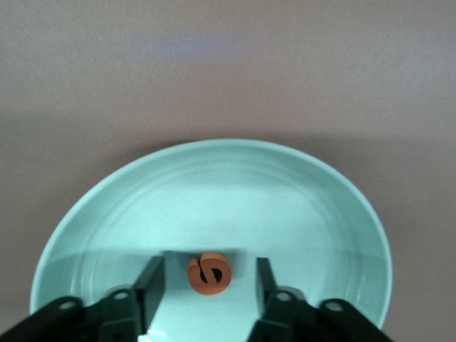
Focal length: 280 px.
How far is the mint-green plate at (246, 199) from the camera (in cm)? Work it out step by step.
Physical size ≈ 17.3 cm
Edge pixels: (49, 240), (386, 240)
Apparent size = 386 − 49 = 337 px
Depth = focal length × physical size / apparent size = 280 × 17.3 / 337 = 14.4 cm
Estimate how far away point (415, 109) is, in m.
0.164
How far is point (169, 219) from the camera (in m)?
0.155
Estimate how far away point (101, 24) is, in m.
0.133
